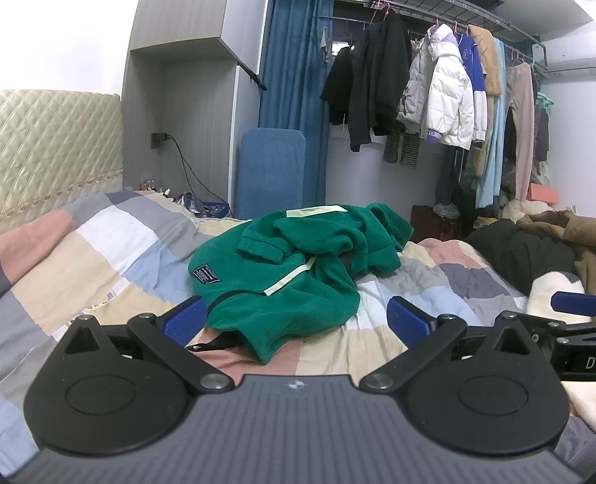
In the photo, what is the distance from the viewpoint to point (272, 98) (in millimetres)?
2186

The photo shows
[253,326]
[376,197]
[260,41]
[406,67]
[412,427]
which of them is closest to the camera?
[412,427]

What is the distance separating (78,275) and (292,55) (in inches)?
91.51

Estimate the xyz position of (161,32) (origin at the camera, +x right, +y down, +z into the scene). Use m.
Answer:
(-0.650, -0.967, 0.953)

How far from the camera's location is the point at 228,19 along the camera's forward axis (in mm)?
994

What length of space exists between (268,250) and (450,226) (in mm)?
1903

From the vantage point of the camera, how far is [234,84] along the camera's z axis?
1.39m

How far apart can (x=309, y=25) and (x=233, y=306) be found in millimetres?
2463

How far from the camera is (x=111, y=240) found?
603mm

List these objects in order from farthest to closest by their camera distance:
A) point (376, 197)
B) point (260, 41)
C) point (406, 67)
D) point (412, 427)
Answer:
point (376, 197)
point (260, 41)
point (406, 67)
point (412, 427)

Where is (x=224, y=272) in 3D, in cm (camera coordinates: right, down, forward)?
(-16.3, 8.5, 60.5)

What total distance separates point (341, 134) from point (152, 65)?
169.5cm

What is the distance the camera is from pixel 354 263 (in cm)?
68.5

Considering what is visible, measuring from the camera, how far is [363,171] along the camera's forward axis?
248.9 centimetres

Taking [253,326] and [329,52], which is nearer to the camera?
[253,326]

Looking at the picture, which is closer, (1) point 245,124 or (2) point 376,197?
(1) point 245,124

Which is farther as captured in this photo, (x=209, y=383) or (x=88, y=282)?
(x=88, y=282)

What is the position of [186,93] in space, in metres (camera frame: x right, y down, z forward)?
(-0.650, -0.829, 1.402)

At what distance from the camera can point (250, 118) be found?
1.87 m

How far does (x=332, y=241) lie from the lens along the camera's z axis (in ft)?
2.19

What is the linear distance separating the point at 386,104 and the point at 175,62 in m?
1.23

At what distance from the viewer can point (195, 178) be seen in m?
1.58

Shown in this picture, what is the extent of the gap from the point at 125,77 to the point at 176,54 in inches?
12.30
